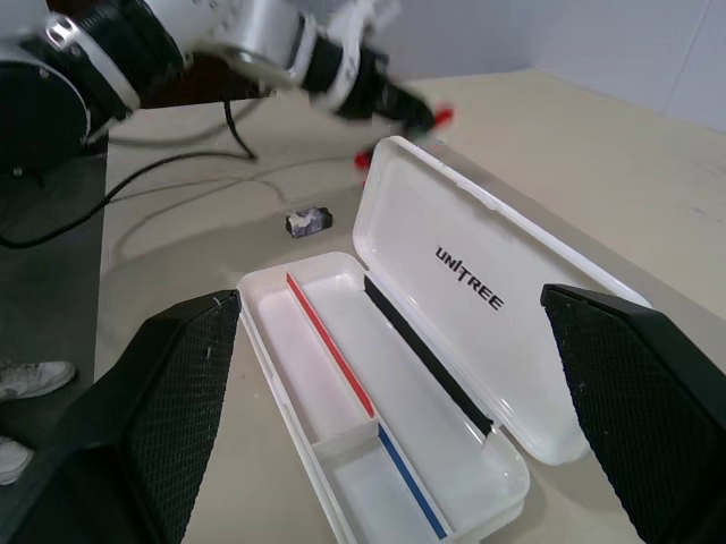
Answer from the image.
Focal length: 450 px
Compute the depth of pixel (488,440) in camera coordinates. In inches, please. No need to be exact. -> 9 inches
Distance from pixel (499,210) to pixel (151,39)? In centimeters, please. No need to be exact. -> 23 centimeters
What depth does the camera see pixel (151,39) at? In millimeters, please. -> 267 millimeters
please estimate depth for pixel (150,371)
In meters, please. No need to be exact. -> 0.06 meters
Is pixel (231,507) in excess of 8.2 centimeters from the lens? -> yes
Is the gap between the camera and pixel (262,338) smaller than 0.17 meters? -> no
